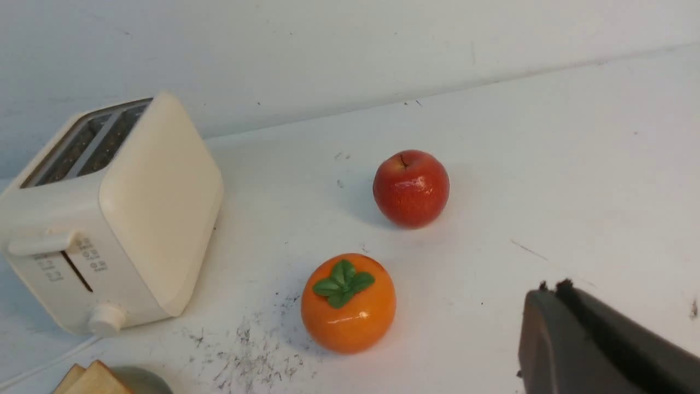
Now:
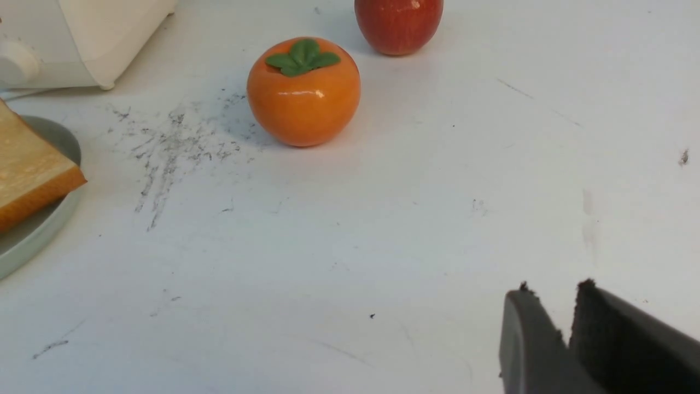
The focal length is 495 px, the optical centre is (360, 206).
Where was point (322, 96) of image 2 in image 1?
[366, 316]
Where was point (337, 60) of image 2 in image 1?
[372, 280]
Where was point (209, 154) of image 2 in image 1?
[278, 373]
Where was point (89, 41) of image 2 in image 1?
[163, 290]
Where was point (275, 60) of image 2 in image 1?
[321, 286]
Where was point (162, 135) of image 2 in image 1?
[235, 358]
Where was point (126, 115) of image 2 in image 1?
[200, 339]
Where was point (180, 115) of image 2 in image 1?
[246, 330]
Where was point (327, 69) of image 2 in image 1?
[365, 292]
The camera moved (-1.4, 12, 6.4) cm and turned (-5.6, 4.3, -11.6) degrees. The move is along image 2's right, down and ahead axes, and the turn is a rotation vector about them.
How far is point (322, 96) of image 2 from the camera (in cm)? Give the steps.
Match in image 1: (366, 316)
Lens distortion: small
Corrected for the turn = (366, 316) rotated by (5.6, -4.3, 11.6) degrees = (312, 262)
Disparity in y = 262 - 96 = 166 px
Pixels from centre = 262 - 206 = 56 px
Depth = (focal length · move down - pixels from centre · move ahead) / disparity = (495 · 12 - 56 · 6.4) / 166 = (5940 - 358.4) / 166 = 5581.6 / 166 = 33.6 cm
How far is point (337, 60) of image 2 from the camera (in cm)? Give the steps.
Match in image 1: (372, 280)
Lens distortion: small
Corrected for the turn = (372, 280) rotated by (5.6, -4.3, 11.6) degrees = (325, 229)
Disparity in y = 229 - 60 = 169 px
Pixels from centre = 229 - 206 = 23 px
Depth = (focal length · move down - pixels from centre · move ahead) / disparity = (495 · 12 - 23 · 6.4) / 169 = (5940 - 147.2) / 169 = 5792.8 / 169 = 34.3 cm
